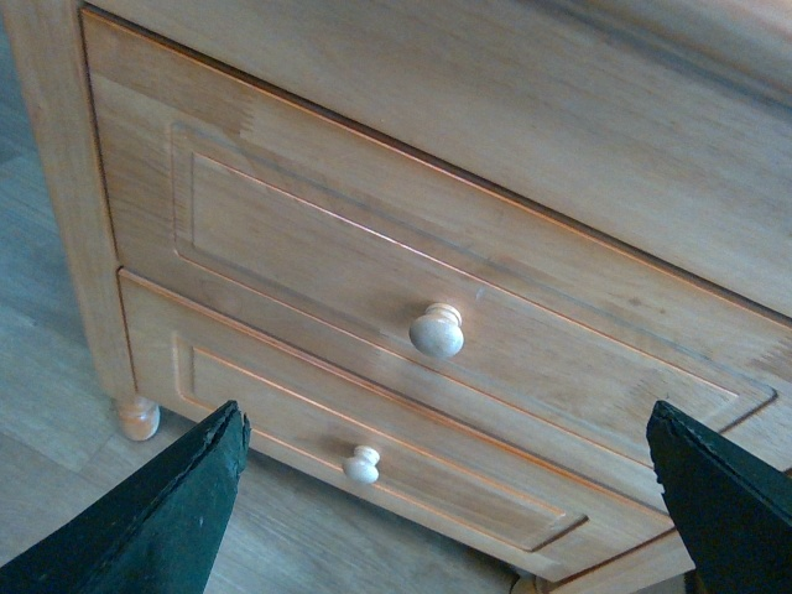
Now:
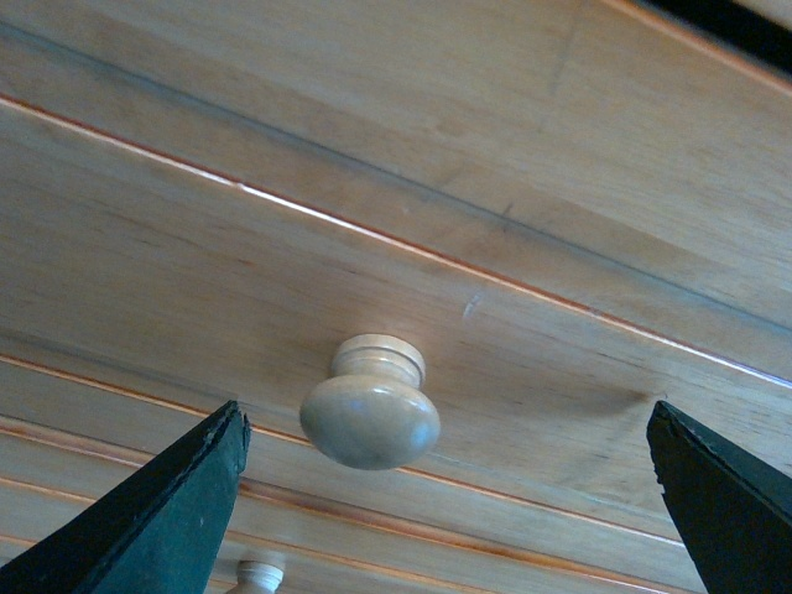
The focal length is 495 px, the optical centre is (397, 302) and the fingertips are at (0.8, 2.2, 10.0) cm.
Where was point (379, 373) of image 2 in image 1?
[441, 315]
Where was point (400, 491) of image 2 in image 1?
[449, 395]
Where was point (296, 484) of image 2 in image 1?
[398, 386]
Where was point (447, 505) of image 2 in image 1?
[473, 407]
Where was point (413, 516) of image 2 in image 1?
[456, 414]
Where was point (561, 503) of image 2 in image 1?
[532, 409]
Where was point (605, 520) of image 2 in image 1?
[559, 425]
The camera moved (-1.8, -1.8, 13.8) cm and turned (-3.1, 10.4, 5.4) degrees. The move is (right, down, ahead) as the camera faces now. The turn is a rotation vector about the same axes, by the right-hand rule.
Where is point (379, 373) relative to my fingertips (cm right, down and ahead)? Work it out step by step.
Match in image 1: (441, 315)
Lens distortion: small
With the camera's turn undone = (441, 315) rotated by (3.1, -10.4, -5.4) degrees = (351, 288)
Disparity in y = 288 - 373 = -85 px
Pixels from centre = 288 - 302 = -14 px
Depth = (focal length * move down - pixels from centre * move ahead) / disparity = (495 * (-1.8) - (-14) * 13.8) / (-85) = (-891 - (-193.2)) / (-85) = -697.8 / (-85) = 8.2 cm
Right of the camera = (x - centre x) * depth / focal length = (379 - 397) * 8.2 / 495 = -0.3 cm
Down from the camera = (y - centre y) * depth / focal length = (373 - 302) * 8.2 / 495 = 1.2 cm
Offset = (right, down, depth) - fingertips = (-0.3, 1.2, 8.2) - (0.8, 2.2, 10.0) = (-1.1, -1.0, -1.8) cm
If I closed now, would that point be between the fingertips? no
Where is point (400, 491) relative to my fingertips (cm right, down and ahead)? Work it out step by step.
Match in image 1: (449, 395)
Lens distortion: small
With the camera's turn undone = (449, 395) rotated by (3.1, -10.4, -5.4) degrees = (366, 366)
Disparity in y = 366 - 491 = -125 px
Pixels from centre = 366 - 302 = 64 px
Depth = (focal length * move down - pixels from centre * move ahead) / disparity = (495 * (-1.8) - 64 * 13.8) / (-125) = (-891 - 883.2) / (-125) = -1774.2 / (-125) = 14.2 cm
Right of the camera = (x - centre x) * depth / focal length = (400 - 397) * 14.2 / 495 = 0.1 cm
Down from the camera = (y - centre y) * depth / focal length = (491 - 302) * 14.2 / 495 = 5.4 cm
Offset = (right, down, depth) - fingertips = (0.1, 5.4, 14.2) - (0.8, 2.2, 10.0) = (-0.7, 3.2, 4.2) cm
If I closed now, would that point be between the fingertips? no
